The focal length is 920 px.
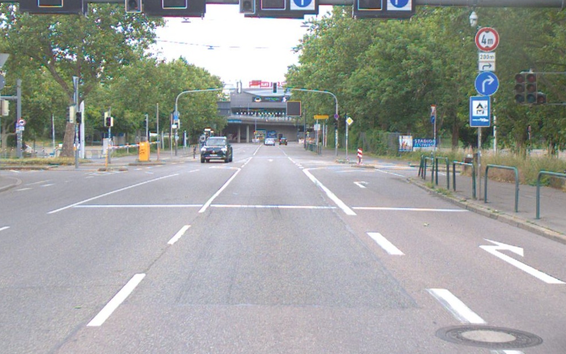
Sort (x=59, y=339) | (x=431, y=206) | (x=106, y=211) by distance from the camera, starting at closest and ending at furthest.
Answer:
(x=59, y=339)
(x=106, y=211)
(x=431, y=206)

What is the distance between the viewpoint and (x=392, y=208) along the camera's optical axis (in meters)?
21.4

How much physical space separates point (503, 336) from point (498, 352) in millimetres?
511

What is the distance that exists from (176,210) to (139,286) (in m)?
10.1

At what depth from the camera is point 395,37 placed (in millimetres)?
74132

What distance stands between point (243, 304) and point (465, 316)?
206cm

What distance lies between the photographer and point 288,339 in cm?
714

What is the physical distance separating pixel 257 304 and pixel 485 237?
7661 millimetres

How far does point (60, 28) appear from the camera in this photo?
5372 cm

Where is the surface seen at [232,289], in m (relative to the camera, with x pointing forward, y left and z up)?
(9.54, 0.52, -1.10)

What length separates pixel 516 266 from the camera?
11.6m

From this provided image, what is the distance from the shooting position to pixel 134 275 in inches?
411

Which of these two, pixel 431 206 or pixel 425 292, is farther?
pixel 431 206

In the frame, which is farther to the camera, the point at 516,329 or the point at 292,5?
the point at 292,5

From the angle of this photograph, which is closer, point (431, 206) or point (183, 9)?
point (431, 206)

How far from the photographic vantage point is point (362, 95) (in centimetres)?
7647

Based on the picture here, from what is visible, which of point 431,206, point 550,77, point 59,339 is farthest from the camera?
point 550,77

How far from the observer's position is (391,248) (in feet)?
43.6

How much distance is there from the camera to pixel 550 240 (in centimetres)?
1510

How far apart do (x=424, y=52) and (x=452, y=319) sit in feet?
213

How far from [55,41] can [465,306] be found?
2091 inches

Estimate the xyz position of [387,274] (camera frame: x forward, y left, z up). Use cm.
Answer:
(1072, -122, -108)

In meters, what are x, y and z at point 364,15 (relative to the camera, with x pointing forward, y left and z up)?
(27.24, -2.42, 4.58)
